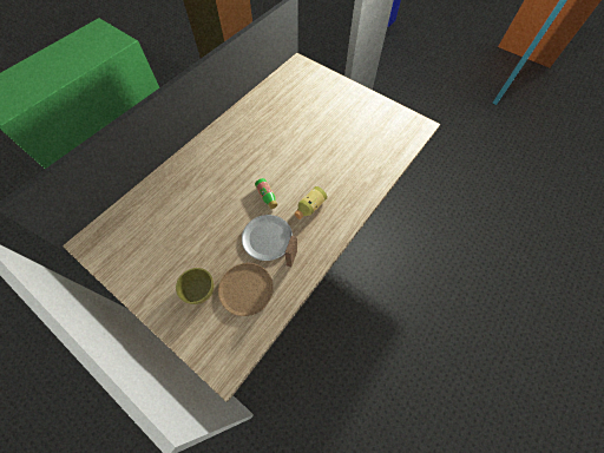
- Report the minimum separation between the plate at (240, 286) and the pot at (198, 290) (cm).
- 1.4 cm
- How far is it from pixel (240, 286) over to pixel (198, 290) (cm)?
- 12.4 cm
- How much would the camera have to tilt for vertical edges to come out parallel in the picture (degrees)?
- 63 degrees
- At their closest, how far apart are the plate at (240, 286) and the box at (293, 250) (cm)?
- 6.0 cm
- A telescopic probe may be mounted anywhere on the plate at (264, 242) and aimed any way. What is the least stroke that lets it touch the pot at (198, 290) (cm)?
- 13.1 cm
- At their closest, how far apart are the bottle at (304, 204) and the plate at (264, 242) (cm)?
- 3.6 cm
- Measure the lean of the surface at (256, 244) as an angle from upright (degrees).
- 88 degrees
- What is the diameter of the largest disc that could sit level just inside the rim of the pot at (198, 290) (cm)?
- 9.8 cm
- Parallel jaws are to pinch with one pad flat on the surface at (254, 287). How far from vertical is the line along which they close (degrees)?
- 0 degrees
